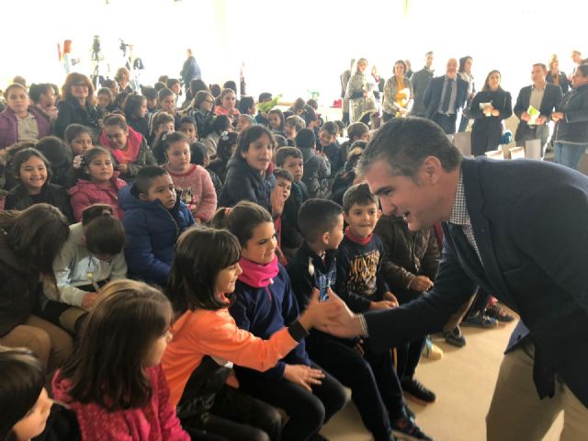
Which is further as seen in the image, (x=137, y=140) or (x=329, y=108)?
(x=329, y=108)

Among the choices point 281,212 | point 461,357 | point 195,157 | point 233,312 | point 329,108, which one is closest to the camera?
point 233,312

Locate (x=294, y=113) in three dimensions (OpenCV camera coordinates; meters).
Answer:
(0.01, -1.55, 6.40)

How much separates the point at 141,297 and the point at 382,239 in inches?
60.2

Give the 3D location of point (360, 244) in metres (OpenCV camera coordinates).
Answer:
(0.33, 0.12, 2.19)

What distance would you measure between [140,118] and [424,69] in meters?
4.74

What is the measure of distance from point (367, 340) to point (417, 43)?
32.3 ft

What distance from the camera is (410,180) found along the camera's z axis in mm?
1109

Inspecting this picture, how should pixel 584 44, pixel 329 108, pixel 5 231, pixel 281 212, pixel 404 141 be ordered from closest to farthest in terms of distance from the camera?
pixel 404 141 < pixel 5 231 < pixel 281 212 < pixel 584 44 < pixel 329 108

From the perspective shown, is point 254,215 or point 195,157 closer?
point 254,215

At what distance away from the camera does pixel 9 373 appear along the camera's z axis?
3.01 ft

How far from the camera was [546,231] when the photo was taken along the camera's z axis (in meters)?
0.94

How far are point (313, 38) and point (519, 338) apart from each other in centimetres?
1145

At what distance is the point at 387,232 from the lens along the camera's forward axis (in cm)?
244

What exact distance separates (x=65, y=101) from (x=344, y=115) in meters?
5.56

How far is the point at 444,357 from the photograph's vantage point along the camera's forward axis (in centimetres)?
244

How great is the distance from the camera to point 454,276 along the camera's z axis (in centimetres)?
140

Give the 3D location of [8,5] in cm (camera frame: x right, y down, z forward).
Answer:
(-557, -419, 861)

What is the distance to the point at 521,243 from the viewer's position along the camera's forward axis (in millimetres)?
1002

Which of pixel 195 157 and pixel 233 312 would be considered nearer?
pixel 233 312

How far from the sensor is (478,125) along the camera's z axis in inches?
232

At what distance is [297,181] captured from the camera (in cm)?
345

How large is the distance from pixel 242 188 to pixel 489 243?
2007mm
